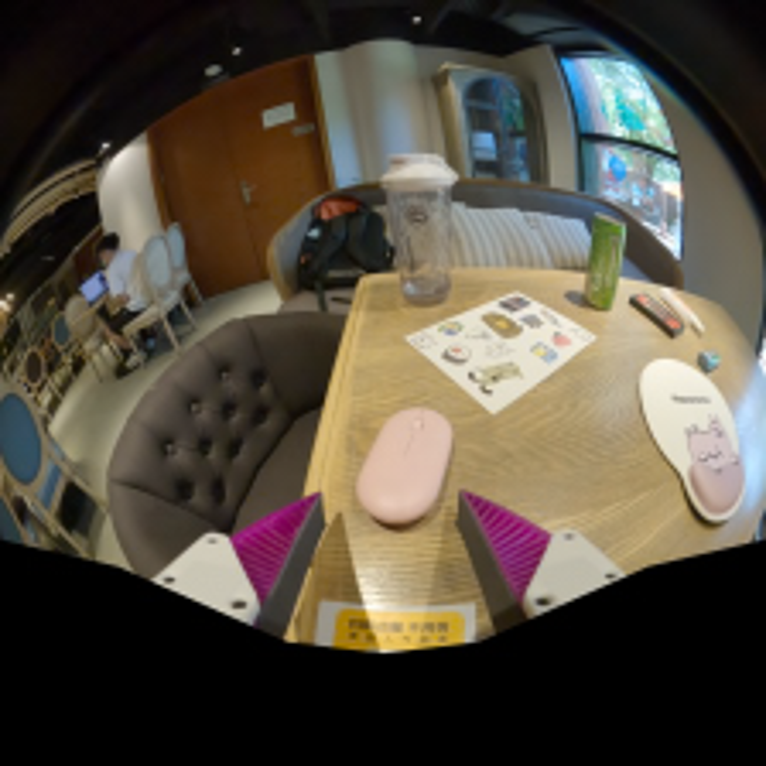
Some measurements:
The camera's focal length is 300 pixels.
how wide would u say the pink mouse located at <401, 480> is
0.058 m.
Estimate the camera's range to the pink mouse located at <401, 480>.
0.208 m.
